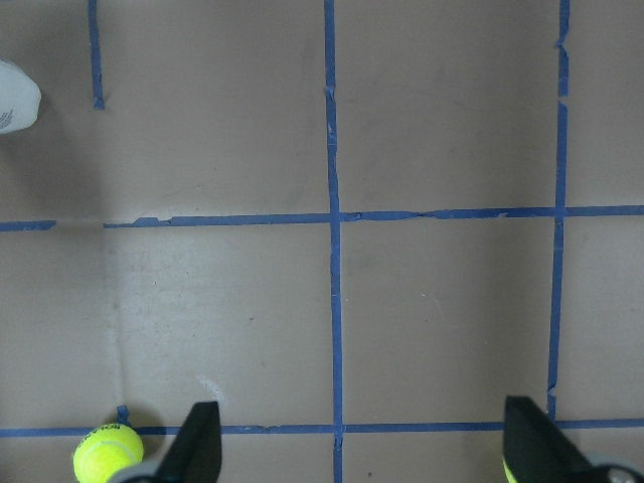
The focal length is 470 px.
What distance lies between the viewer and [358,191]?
48.7cm

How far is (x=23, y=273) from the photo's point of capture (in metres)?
0.506

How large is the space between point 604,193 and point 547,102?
0.113 m

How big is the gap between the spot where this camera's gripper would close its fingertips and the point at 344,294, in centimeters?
34.2

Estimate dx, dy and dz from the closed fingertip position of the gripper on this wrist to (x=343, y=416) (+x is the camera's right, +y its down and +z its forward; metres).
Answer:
(0.007, 0.139, 0.360)

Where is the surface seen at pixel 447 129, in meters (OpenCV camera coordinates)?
(0.122, -0.112, 0.477)

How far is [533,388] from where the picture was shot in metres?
0.511

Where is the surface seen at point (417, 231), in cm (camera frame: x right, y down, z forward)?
(9.4, -0.7, 49.1)

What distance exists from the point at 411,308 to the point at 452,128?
0.637ft

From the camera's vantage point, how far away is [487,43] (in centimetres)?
46.6

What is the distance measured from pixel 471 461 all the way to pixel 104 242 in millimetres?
473

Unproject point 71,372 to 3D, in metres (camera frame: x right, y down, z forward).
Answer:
(-0.287, 0.151, 0.520)

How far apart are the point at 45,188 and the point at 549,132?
53.1 cm

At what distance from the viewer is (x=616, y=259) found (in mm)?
491

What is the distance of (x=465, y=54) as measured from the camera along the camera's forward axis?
467 millimetres

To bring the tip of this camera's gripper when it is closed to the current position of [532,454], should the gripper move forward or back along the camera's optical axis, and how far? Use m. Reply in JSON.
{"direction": "back", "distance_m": 0.034}

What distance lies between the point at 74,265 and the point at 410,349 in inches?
14.79

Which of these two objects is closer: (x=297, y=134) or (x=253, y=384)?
(x=297, y=134)

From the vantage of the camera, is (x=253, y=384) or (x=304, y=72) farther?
(x=253, y=384)

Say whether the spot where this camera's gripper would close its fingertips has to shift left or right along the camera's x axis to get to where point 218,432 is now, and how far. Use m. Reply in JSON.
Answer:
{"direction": "left", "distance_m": 0.045}

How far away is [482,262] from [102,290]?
412 mm

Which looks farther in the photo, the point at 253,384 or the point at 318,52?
the point at 253,384

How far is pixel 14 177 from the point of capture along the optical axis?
493mm

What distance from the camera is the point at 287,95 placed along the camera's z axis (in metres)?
0.476

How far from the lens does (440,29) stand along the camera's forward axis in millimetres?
465
